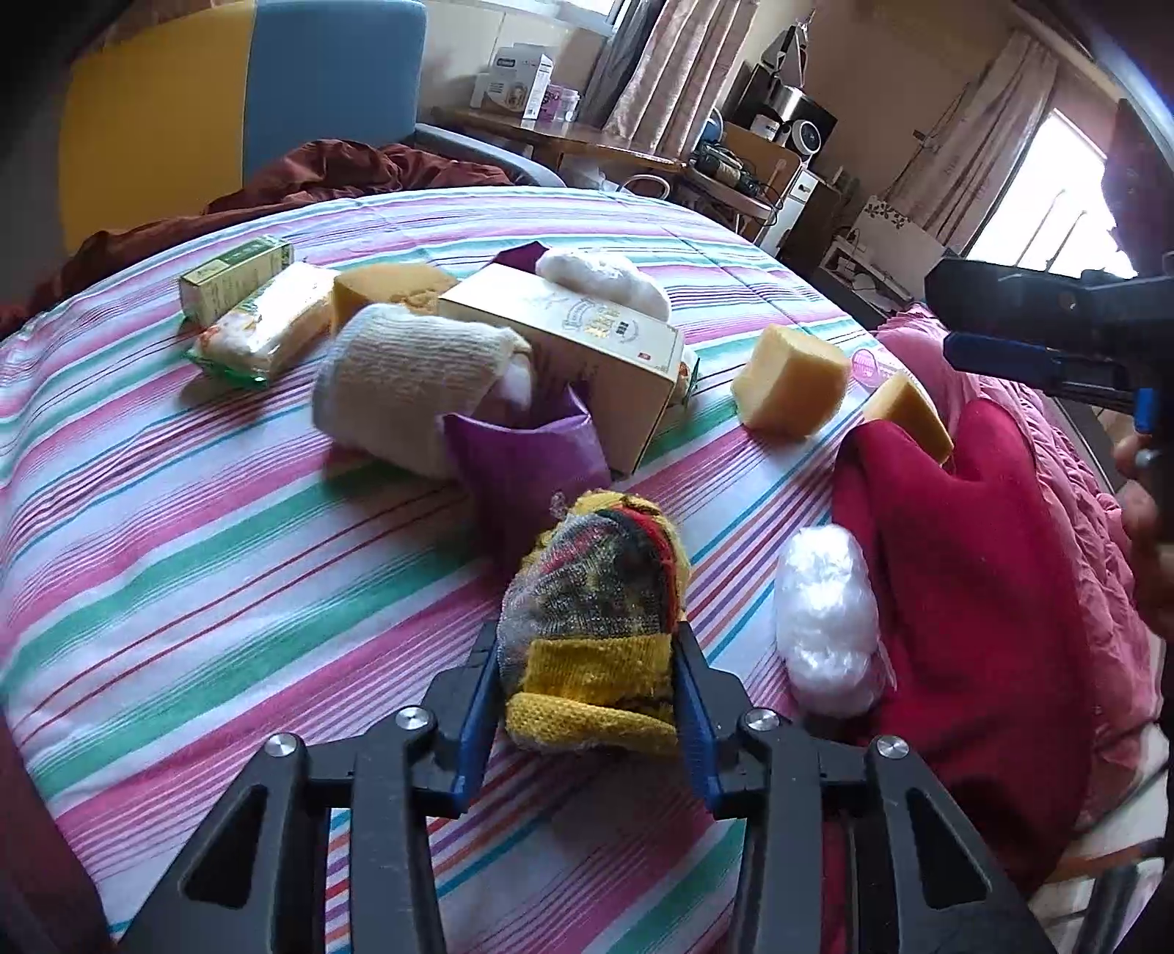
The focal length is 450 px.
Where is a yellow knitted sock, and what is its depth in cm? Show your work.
Location: (595, 624)
Opposite edges: (500, 615), (678, 627)
Size in the image = sqrt((678 - 500)^2 + (627 - 615)^2) = 178 px
Physical size ≈ 4.2 cm
Depth = focal length * physical size / size in the image = 450 * 4.2 / 178 = 10.6 cm
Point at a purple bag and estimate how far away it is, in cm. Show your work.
Location: (529, 456)
Opposite edges: (473, 497), (605, 458)
Size in the image = sqrt((605 - 473)^2 + (497 - 458)^2) = 138 px
Physical size ≈ 4.3 cm
Depth = focal length * physical size / size in the image = 450 * 4.3 / 138 = 14.0 cm
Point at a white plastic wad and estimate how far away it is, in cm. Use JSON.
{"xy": [830, 624], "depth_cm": 13.2}
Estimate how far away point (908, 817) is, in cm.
4.5
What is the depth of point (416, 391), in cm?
13.7
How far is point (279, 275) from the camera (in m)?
0.186
